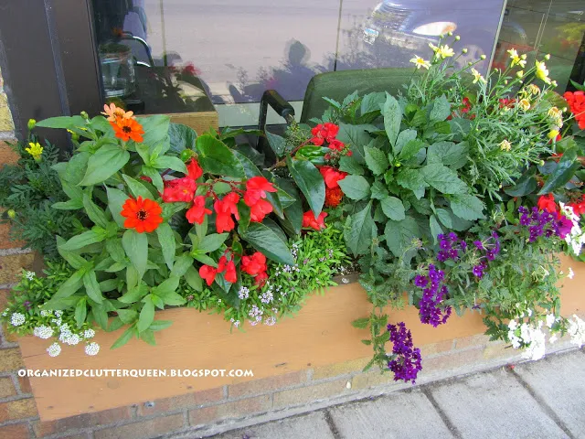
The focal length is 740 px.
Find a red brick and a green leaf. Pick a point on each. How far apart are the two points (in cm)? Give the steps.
Red brick: at (182, 401), depth ≈ 170.4 cm
Green leaf: at (308, 183), depth ≈ 142.1 cm
Gap across the image ≈ 56.7 cm
Depth gap = 170.4 − 142.1 = 28.3 cm
Distance = √(gap across the image² + depth gap²) = √(56.7² + 28.3²) = 63.4 cm
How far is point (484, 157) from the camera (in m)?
1.50
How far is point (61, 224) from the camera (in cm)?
140.7
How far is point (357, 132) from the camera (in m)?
1.55
